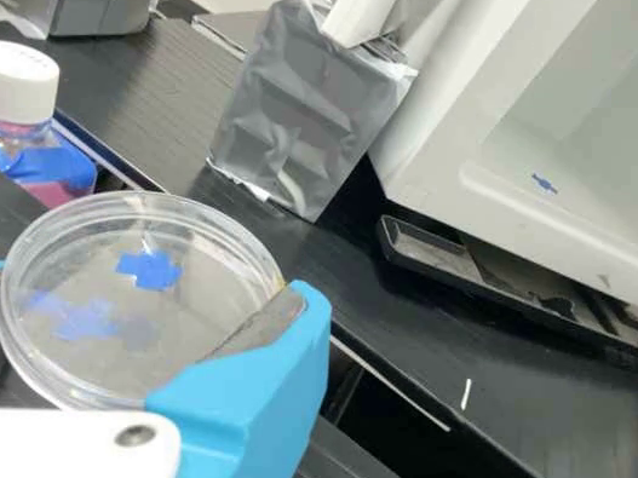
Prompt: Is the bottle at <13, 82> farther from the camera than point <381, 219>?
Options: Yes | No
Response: No

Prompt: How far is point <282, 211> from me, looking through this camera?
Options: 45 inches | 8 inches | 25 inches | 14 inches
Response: 14 inches

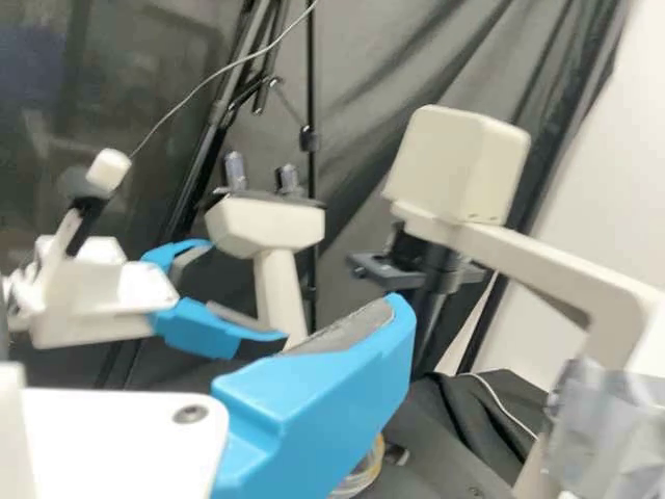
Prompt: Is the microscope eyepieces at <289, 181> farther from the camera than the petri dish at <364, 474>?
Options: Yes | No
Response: Yes

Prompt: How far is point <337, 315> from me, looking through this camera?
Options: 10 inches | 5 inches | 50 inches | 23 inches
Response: 50 inches

